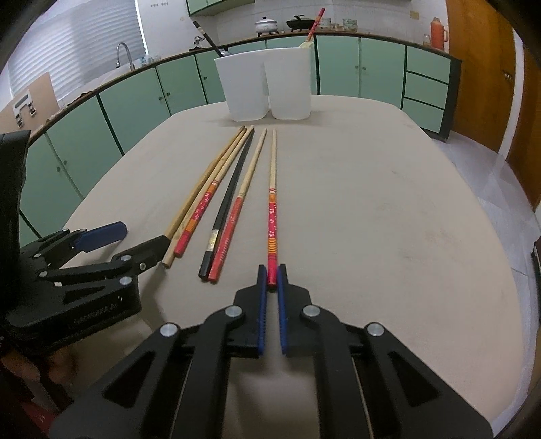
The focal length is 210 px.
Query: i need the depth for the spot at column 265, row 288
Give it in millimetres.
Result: Somewhere near 97 millimetres.
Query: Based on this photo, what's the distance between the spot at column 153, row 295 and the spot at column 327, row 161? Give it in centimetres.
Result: roughly 20.6 centimetres
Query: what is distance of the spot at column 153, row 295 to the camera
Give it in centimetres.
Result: Roughly 12.7 centimetres.
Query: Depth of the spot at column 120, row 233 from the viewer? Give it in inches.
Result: Around 6.5 inches.
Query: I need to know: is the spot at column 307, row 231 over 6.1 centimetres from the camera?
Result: yes
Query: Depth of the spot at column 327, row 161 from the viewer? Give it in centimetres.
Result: Around 21.1 centimetres.
